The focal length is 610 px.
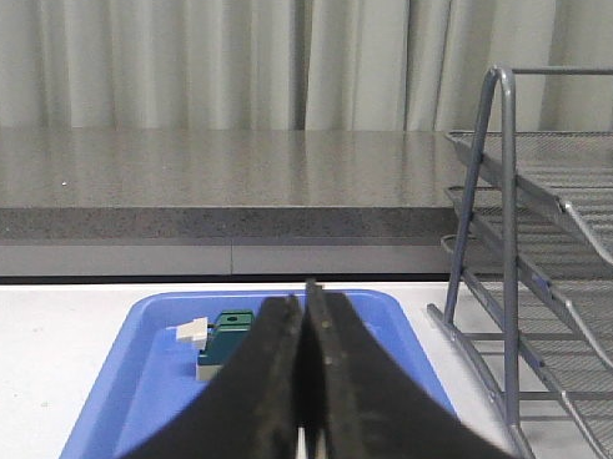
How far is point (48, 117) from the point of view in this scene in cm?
125.5

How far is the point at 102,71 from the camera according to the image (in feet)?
4.002

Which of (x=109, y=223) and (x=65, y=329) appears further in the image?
(x=109, y=223)

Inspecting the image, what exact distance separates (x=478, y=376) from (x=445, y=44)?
33.72 inches

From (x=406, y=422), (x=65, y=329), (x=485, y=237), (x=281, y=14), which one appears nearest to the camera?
(x=406, y=422)

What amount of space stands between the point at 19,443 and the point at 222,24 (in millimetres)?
905

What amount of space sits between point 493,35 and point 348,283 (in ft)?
2.498

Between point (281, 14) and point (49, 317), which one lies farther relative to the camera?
point (281, 14)

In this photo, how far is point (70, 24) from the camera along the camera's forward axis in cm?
115.8

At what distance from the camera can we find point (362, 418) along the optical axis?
74 millimetres

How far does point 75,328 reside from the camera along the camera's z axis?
2.033 ft

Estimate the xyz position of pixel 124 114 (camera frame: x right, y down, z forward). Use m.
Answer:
(-0.376, -0.238, 1.253)

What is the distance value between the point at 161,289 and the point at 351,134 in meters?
0.621

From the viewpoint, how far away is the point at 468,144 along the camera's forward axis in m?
0.577

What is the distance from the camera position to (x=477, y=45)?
1238 millimetres

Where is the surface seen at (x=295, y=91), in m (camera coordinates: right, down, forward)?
(-0.023, -0.283, 1.242)

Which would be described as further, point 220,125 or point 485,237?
point 220,125

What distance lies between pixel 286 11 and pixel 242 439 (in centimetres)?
118.8

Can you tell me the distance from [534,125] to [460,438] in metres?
1.315

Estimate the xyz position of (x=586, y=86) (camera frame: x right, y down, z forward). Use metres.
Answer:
(0.586, -0.300, 1.280)

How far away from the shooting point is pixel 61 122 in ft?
4.098

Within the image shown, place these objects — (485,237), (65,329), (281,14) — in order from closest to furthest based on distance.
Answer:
(485,237), (65,329), (281,14)

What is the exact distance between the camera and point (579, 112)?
4.270 ft
